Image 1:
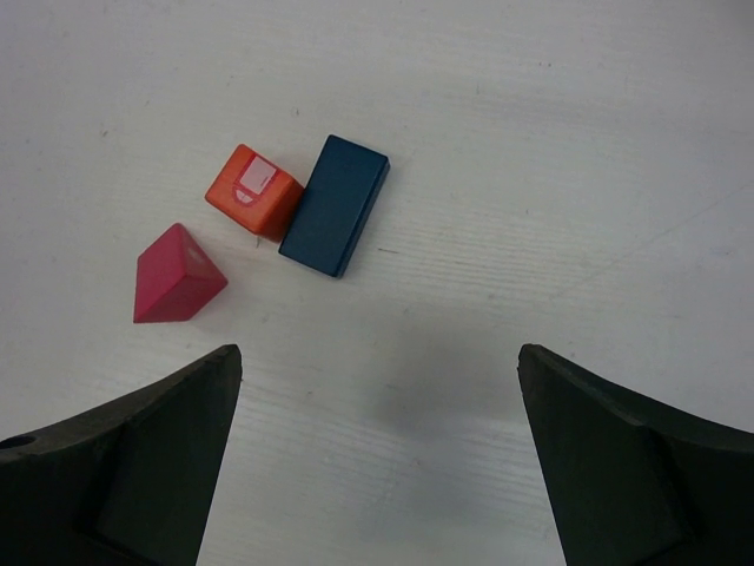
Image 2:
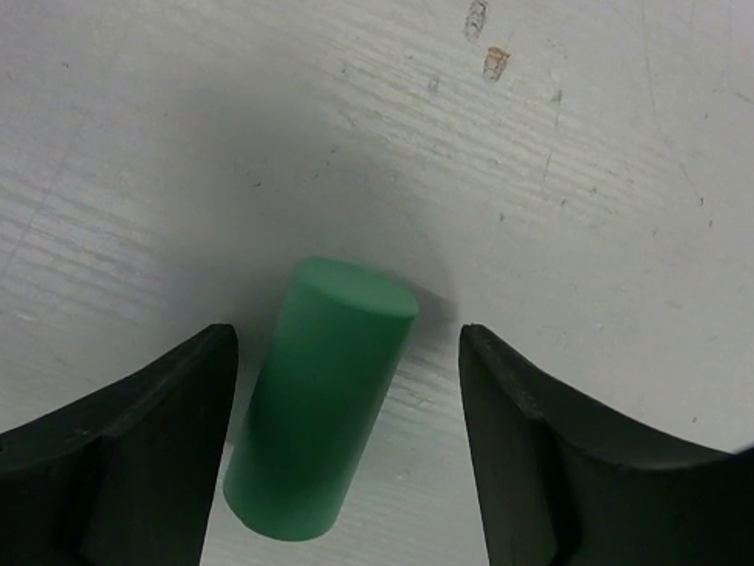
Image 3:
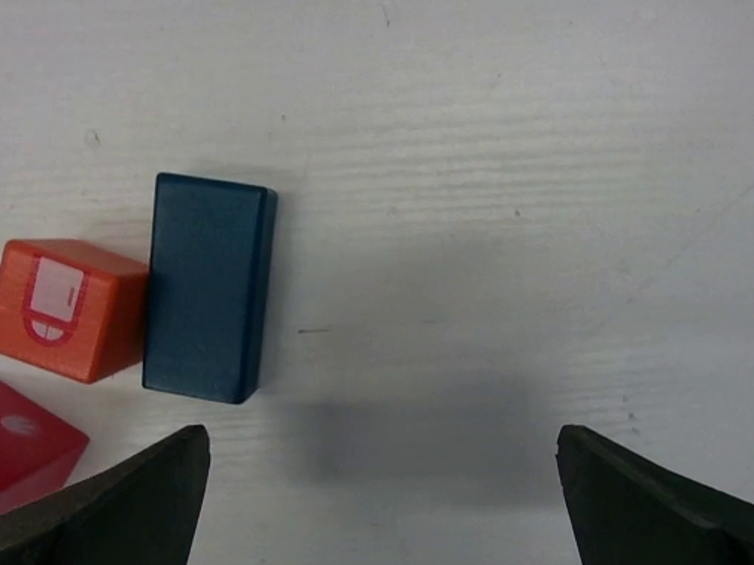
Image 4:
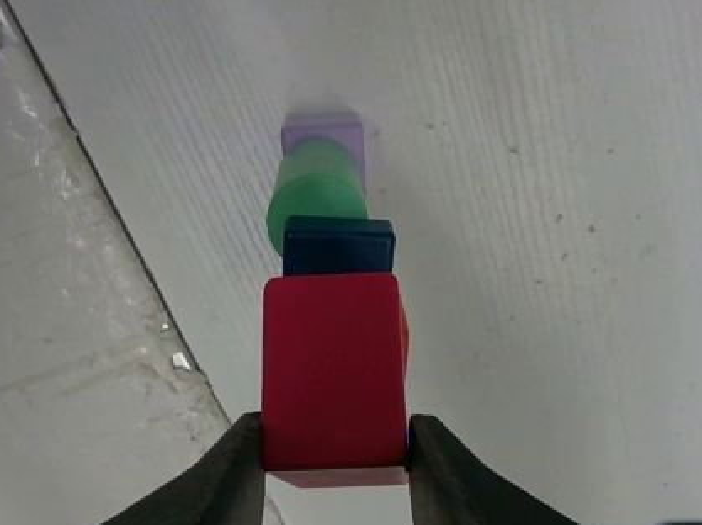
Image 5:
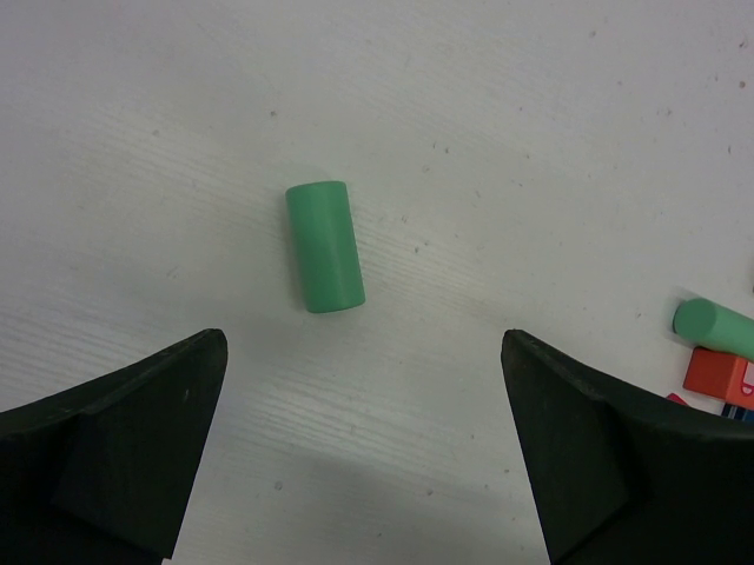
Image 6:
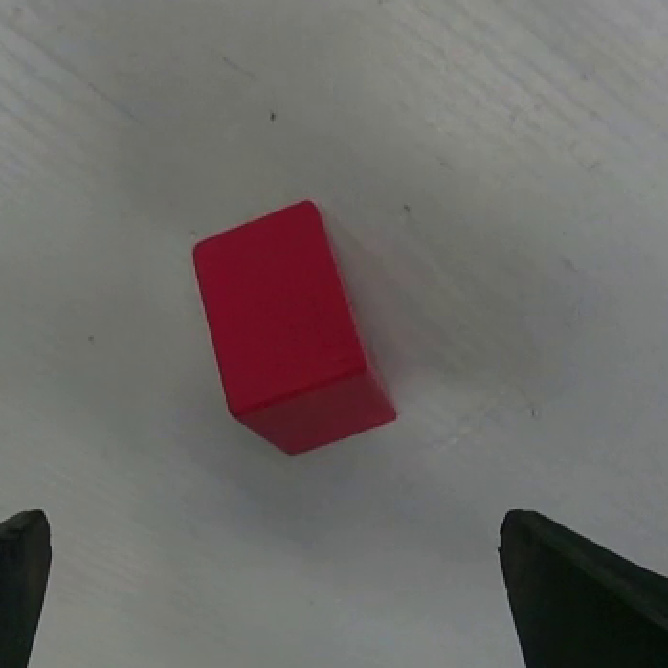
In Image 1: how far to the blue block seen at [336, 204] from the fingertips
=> 8.2 centimetres
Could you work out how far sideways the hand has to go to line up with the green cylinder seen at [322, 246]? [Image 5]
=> left: 2.0 centimetres
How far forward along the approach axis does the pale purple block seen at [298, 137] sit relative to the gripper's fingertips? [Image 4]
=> 12.1 centimetres
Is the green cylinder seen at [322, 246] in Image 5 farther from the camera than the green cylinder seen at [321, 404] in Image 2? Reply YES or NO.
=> YES
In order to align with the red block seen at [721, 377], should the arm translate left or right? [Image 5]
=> right
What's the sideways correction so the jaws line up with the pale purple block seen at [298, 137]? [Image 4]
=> left: 1.6 centimetres
